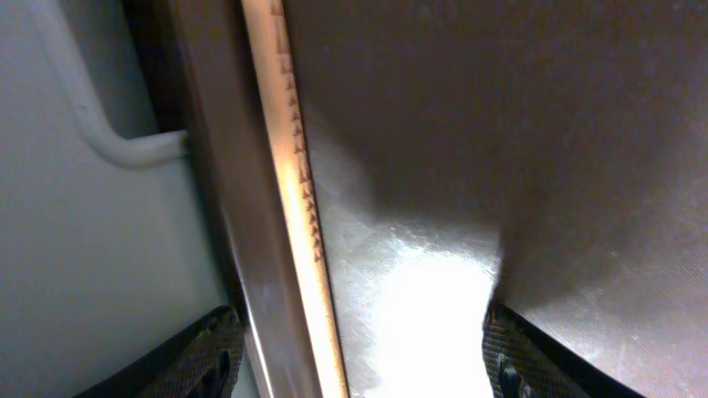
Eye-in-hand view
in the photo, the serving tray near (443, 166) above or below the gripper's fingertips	Above.
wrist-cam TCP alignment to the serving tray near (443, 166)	0.020 meters to the right and 0.044 meters up.
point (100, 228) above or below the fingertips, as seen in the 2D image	Above.
